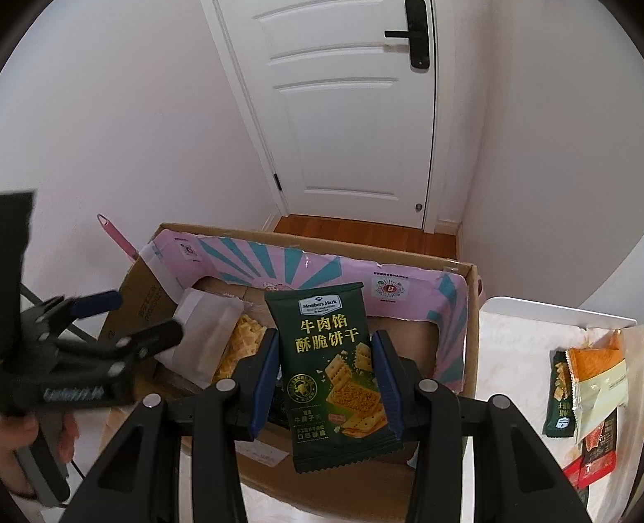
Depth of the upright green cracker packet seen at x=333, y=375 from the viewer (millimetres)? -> 108
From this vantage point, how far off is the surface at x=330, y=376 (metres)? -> 0.107
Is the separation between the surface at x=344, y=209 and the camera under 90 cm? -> No
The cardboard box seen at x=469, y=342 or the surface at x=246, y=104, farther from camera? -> surface at x=246, y=104
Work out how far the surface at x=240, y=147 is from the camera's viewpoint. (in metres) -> 1.050
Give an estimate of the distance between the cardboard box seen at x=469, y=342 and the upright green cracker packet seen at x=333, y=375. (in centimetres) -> 8.5
